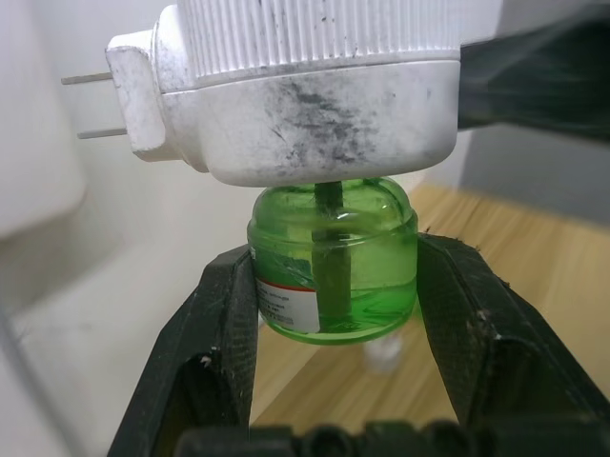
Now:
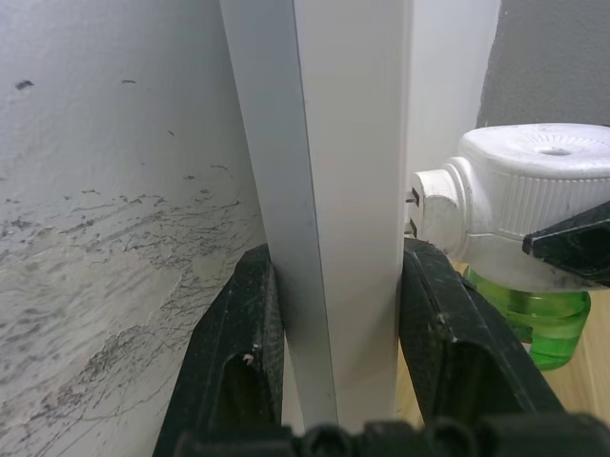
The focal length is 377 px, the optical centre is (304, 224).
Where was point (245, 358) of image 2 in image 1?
on the gripper
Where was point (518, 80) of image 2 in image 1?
out of view
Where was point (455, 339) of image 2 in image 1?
on the gripper
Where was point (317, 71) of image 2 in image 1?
out of view
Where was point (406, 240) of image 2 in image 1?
moved
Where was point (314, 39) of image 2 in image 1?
out of view
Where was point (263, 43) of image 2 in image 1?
out of view
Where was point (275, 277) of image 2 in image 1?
on the gripper
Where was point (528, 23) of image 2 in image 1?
out of view
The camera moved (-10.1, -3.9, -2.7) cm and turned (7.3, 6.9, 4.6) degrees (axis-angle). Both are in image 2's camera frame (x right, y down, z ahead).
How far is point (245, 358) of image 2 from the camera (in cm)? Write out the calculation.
In image 1: it moves with the camera, so can't triangulate
Depth by eye ≈ 6.2 cm
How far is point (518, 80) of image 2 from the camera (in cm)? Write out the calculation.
In image 1: out of view, so can't triangulate
Depth by eye ≈ 55.6 cm
